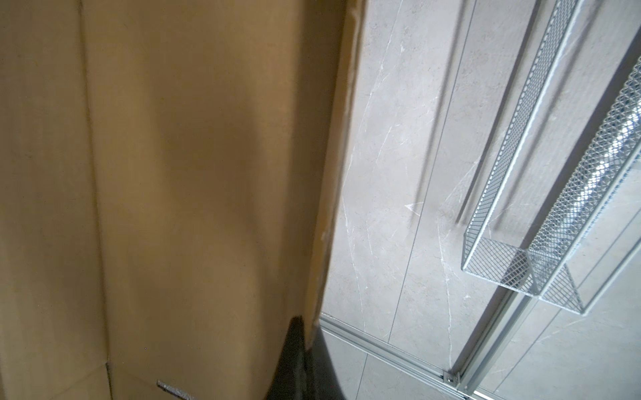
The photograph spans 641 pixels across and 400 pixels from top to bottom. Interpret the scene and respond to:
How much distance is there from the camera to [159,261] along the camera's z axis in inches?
5.65

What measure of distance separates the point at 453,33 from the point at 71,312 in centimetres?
49.1

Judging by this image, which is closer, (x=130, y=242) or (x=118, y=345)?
(x=130, y=242)

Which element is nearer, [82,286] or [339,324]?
[82,286]

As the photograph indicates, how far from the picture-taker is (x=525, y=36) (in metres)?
0.284

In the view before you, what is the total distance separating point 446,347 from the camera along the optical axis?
0.558 metres

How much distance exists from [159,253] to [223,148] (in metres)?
0.080

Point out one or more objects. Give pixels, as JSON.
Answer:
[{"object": "white wire-mesh basket", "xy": [555, 207]}]

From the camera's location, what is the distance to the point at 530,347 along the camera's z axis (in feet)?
1.495

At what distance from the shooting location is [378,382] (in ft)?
1.981

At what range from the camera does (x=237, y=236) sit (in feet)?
0.409

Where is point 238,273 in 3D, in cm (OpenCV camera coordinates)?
(-3.9, 3.9, 13.0)

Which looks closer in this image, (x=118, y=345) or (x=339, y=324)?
(x=118, y=345)

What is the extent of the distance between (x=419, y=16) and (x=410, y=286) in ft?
1.602

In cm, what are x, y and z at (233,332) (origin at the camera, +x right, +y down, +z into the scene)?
(-4.5, 7.7, 14.0)

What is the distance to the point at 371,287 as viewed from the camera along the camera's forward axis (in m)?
0.587

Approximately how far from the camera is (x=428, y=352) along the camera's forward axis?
592mm

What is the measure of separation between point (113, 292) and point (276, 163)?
0.156 metres
